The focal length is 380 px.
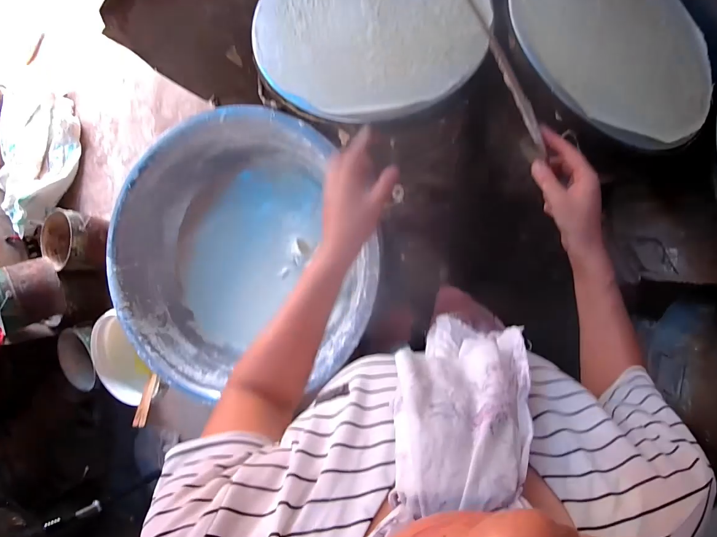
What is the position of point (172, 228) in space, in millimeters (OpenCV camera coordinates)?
(-424, -84, 786)

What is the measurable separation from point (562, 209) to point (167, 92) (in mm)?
1779

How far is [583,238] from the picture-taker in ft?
1.119

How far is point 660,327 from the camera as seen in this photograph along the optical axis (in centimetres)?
82.5

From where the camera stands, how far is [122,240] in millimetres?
672

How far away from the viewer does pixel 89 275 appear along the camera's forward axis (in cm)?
152.9

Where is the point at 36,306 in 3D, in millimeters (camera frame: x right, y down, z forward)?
(-1316, 209, 1137)

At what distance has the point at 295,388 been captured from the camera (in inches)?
15.40

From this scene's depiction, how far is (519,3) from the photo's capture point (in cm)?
41.1

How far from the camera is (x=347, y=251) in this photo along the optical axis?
1.324 feet

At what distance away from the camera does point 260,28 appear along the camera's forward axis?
0.494 metres

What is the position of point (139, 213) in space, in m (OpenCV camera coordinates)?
(-0.458, -0.108, 0.690)

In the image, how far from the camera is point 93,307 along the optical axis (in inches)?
56.71

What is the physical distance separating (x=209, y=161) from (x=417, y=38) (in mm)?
494

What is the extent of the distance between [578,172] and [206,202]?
754 millimetres

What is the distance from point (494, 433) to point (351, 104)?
1.416 feet

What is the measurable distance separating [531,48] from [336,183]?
0.334 metres
